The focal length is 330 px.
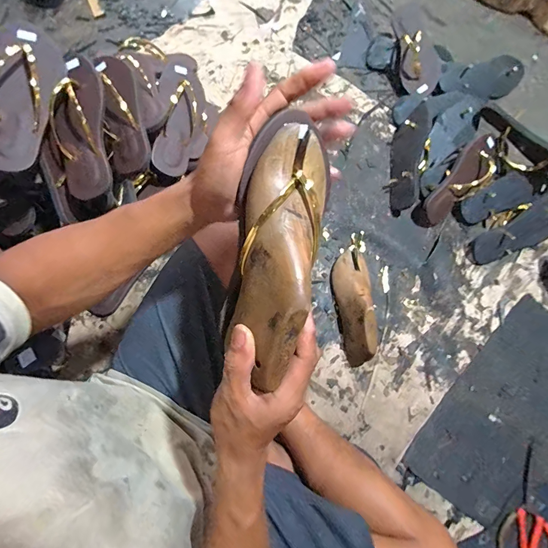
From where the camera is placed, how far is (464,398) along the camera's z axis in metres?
0.67

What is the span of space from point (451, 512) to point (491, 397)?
0.738 feet

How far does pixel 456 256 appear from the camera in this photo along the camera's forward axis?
28.93 inches

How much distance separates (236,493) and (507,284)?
0.71m

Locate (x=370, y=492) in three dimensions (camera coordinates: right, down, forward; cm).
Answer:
(12.9, 29.2, 45.6)

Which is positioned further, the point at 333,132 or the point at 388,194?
the point at 388,194

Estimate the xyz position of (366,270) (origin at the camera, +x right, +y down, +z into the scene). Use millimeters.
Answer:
(196, -8, 696)

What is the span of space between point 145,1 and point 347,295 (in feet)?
3.17

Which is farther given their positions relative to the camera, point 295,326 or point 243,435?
point 243,435

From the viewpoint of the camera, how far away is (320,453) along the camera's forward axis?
502mm

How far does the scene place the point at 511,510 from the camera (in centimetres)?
60.6

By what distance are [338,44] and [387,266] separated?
2.033ft

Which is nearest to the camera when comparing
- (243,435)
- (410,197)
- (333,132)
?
(243,435)

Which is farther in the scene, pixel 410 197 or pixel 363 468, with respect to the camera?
pixel 410 197

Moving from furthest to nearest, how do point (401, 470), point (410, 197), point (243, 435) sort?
point (410, 197)
point (401, 470)
point (243, 435)

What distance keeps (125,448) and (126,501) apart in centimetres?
6.9

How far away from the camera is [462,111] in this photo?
0.76 metres

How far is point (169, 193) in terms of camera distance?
11.94 inches

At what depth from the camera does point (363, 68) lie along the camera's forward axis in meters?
0.85

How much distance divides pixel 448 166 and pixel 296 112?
612mm

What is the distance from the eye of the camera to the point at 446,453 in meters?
0.64

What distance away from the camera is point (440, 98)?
0.77 m

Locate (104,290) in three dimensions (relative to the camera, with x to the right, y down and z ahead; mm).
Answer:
(-170, 16, 327)
